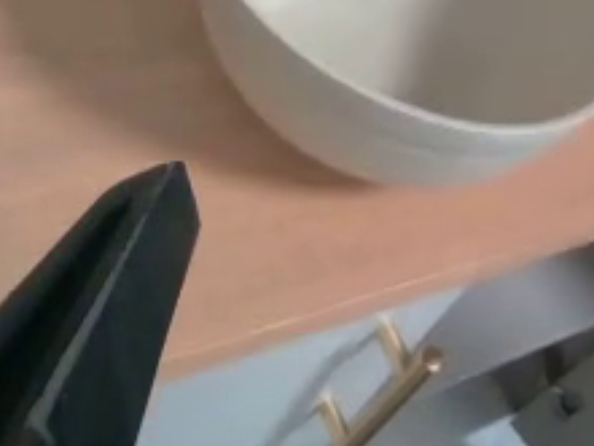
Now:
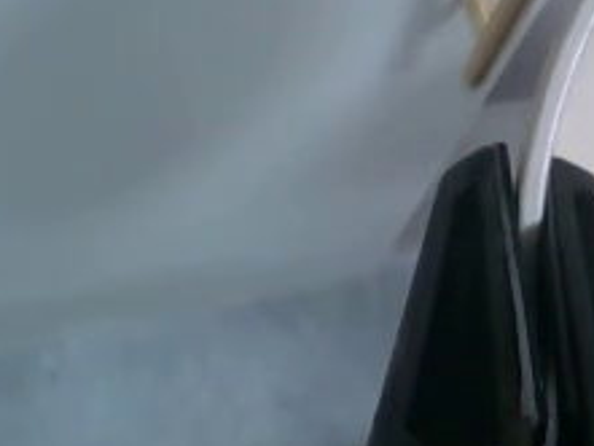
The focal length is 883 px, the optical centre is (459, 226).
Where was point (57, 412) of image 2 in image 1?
out of view
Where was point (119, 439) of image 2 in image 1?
out of view
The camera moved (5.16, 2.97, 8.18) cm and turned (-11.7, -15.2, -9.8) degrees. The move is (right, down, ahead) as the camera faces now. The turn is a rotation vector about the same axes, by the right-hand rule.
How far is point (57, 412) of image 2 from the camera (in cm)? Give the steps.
Match in image 1: out of view, so can't triangulate
Depth: about 78.8 cm
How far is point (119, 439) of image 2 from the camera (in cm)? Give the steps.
Match in image 1: out of view, so can't triangulate
Depth: about 79.7 cm
